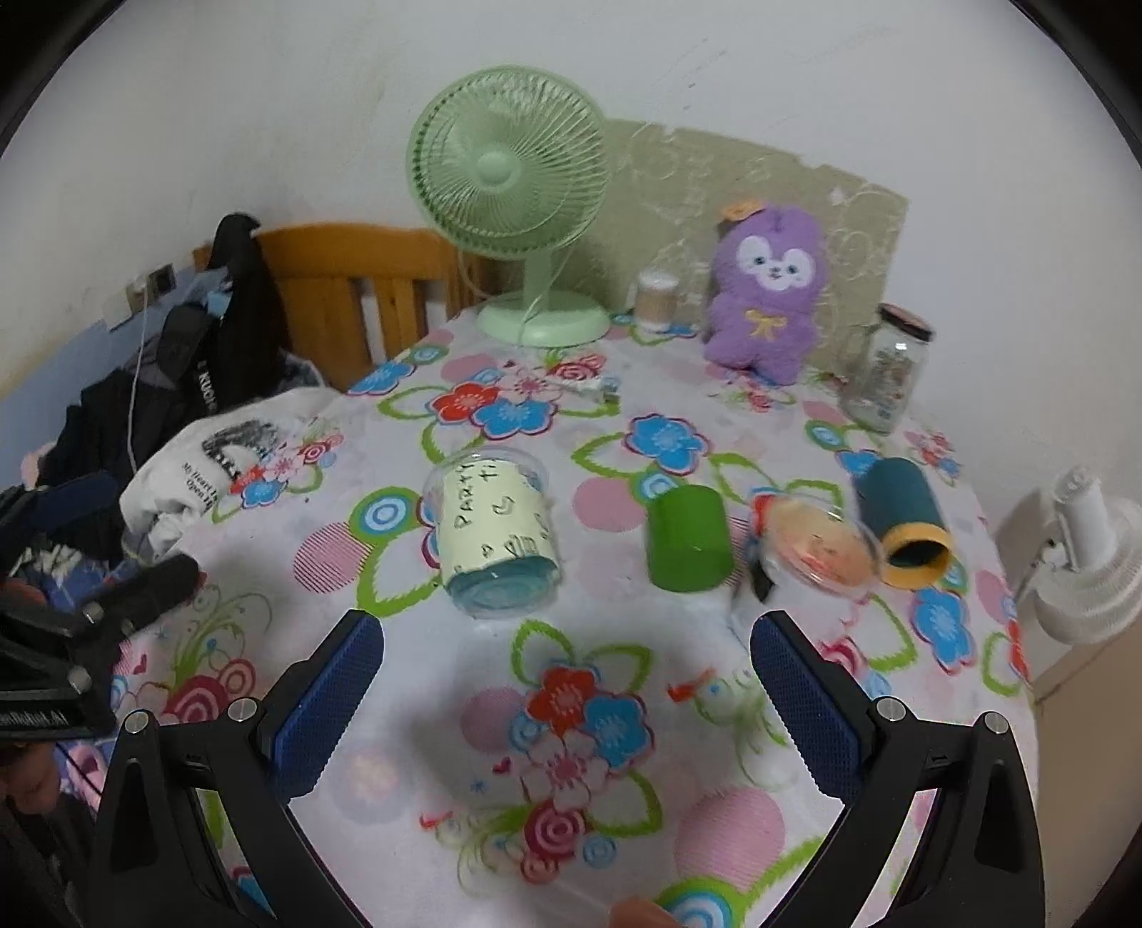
Can you estimate how wide the green cup actually is? Give it in centimeters. A rough figure will do.
5
Which is further into the scene, the green cup or the green desk fan?
green desk fan
Which is more close to camera, the purple plush toy or the small container?
purple plush toy
